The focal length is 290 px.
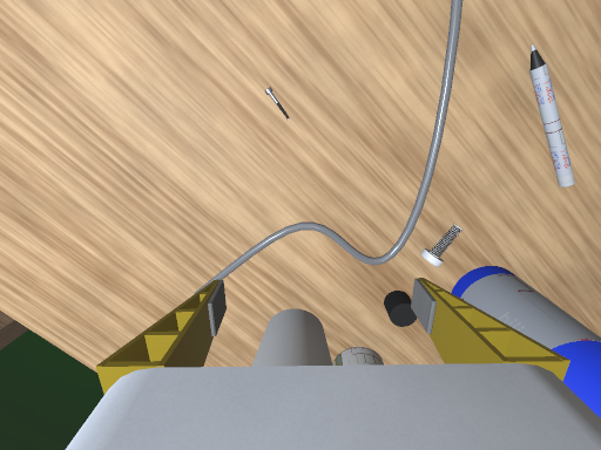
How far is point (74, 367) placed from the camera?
1.545 meters

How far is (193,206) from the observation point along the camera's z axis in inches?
9.98

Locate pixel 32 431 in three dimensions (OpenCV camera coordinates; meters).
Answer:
(-1.595, 1.232, 1.720)

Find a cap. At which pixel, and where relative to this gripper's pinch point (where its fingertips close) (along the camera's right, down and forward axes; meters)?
[399, 308], offset (0.079, 0.040, 0.111)

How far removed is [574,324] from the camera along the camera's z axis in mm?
190

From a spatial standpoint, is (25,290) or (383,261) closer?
(383,261)

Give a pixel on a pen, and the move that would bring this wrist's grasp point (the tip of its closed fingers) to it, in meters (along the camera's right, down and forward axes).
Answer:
(551, 118), offset (0.176, -0.114, 0.067)

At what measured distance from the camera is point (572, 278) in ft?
0.880

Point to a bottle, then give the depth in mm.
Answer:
(539, 325), 193 mm

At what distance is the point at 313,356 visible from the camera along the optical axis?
8.79 inches

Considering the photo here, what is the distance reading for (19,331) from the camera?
3.943 feet

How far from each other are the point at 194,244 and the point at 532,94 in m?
0.300

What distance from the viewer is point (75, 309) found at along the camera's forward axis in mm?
293

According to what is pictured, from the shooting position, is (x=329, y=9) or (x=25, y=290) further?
(x=25, y=290)

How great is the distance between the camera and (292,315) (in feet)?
0.897

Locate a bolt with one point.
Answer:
(276, 101)

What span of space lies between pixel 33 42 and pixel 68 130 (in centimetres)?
6.3

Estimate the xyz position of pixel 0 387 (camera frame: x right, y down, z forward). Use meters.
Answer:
(-1.664, 0.902, 1.605)

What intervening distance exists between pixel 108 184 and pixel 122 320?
0.142 meters

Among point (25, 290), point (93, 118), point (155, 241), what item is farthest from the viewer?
point (25, 290)

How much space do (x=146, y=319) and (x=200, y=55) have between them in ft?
0.821
